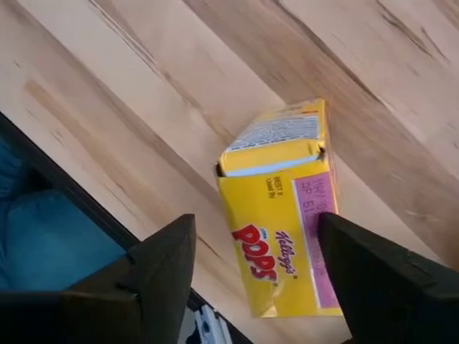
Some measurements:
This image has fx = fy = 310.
The sideways and vertical offset from the gripper's axis to the yellow cereal box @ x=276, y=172 is 4 millimetres to the right and 19 millimetres up.
